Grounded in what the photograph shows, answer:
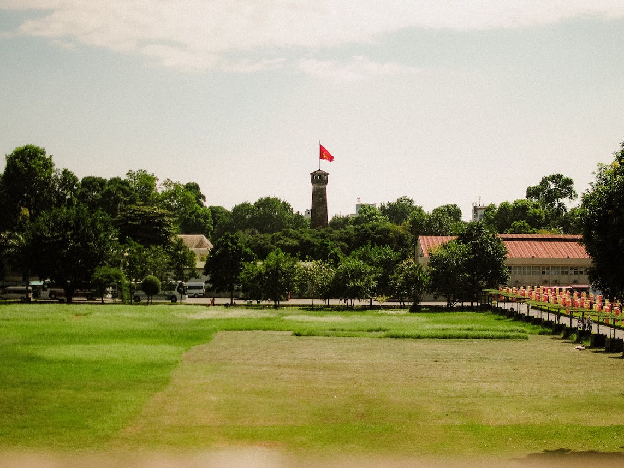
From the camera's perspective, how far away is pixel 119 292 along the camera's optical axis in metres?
72.2

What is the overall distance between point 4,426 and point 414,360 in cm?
1802

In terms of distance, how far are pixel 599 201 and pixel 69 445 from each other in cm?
1514

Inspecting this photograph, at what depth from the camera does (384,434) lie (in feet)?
56.3

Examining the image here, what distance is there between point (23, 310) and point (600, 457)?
4686 centimetres

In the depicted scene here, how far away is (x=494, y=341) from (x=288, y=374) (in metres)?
17.5

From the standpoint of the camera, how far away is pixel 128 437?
16565 millimetres

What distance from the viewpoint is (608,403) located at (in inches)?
831

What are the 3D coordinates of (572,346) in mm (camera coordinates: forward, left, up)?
(36674, -14300, -6165)

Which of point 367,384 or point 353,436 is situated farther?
point 367,384

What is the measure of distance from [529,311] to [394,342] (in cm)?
2098

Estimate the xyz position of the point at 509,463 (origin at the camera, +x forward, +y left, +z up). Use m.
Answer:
(14.84, -4.36, -5.08)

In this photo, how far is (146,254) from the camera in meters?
69.9

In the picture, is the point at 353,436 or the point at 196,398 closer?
the point at 353,436

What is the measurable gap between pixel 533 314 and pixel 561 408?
36461 mm

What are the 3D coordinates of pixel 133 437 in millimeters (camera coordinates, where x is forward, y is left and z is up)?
(16626, 4392, -4999)

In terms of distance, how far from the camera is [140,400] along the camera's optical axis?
20529 mm

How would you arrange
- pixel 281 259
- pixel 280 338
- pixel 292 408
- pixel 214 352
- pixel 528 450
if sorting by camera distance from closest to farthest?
pixel 528 450
pixel 292 408
pixel 214 352
pixel 280 338
pixel 281 259

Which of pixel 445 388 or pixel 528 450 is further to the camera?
pixel 445 388

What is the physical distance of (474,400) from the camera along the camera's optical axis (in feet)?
70.2

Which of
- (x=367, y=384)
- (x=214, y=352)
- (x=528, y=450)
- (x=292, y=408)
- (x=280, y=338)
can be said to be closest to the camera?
(x=528, y=450)

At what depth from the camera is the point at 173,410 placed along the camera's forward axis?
19.3 meters

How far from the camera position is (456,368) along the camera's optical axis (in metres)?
28.0
